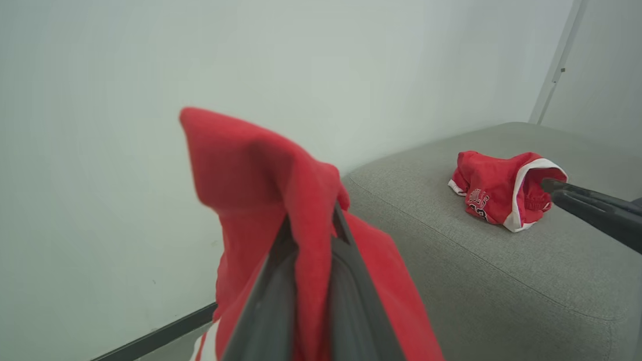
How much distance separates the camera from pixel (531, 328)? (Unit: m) 0.388 metres
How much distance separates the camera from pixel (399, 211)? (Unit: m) 0.544 metres
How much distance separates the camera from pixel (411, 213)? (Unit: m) 0.533 metres
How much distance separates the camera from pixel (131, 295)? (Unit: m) 0.504 metres
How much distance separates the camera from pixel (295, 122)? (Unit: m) 0.585 metres
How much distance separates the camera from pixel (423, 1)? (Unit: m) 0.662 metres
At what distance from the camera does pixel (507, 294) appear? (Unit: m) 0.411 metres
